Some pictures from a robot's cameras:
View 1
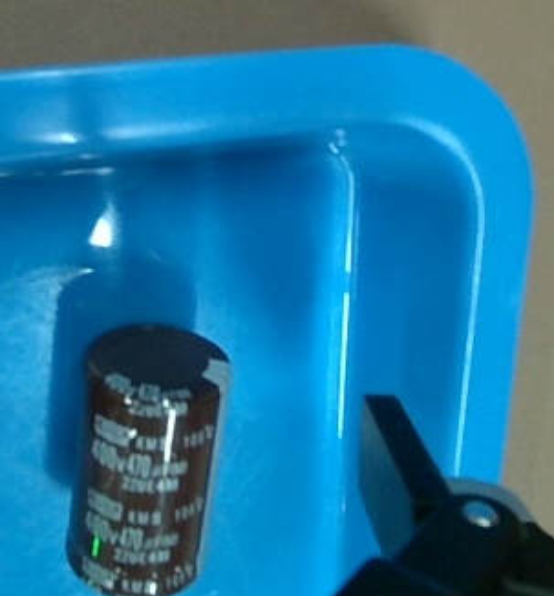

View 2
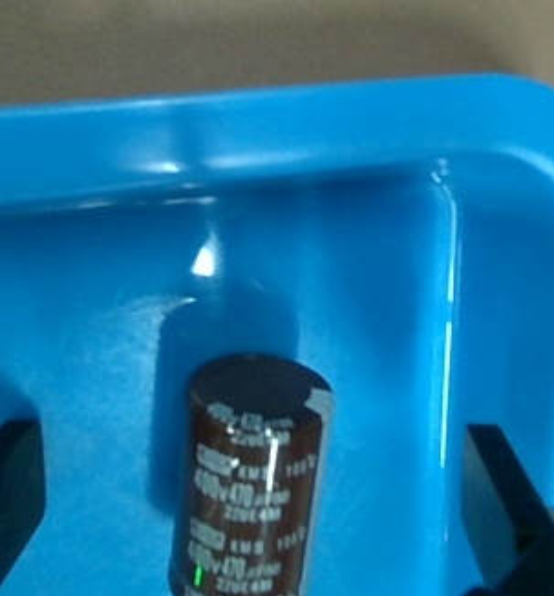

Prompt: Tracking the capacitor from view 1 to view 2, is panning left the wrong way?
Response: yes

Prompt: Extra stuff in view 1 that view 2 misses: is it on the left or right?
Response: right

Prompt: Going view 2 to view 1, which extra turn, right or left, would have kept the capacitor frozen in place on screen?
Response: left

